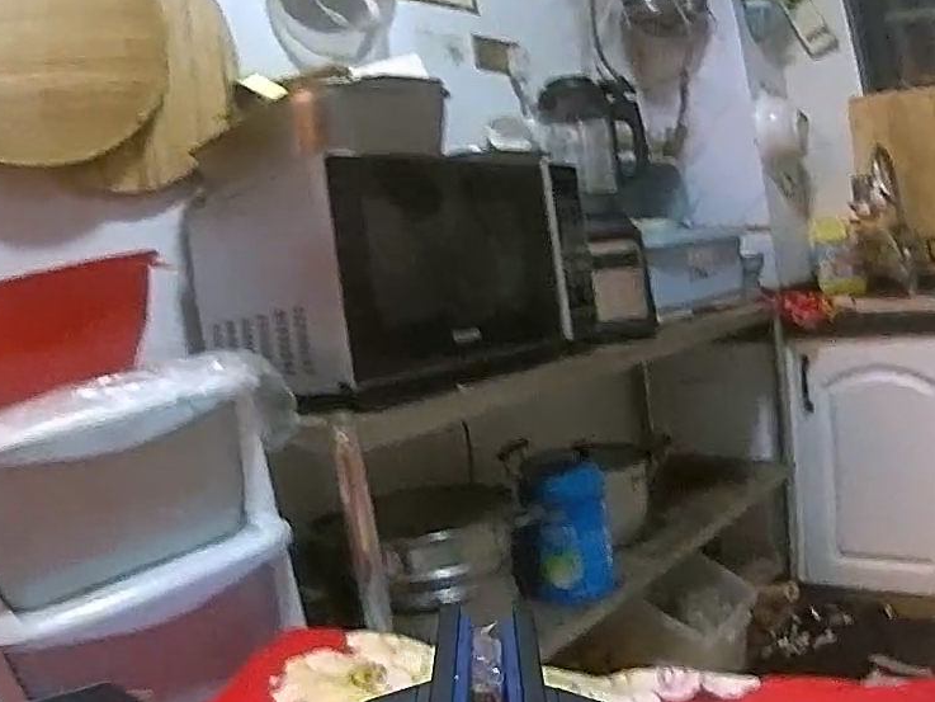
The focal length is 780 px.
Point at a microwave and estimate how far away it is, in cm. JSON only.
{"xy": [381, 276], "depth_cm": 82.6}
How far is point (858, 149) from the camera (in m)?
1.810
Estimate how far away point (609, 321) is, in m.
1.156
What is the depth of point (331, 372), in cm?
81.9
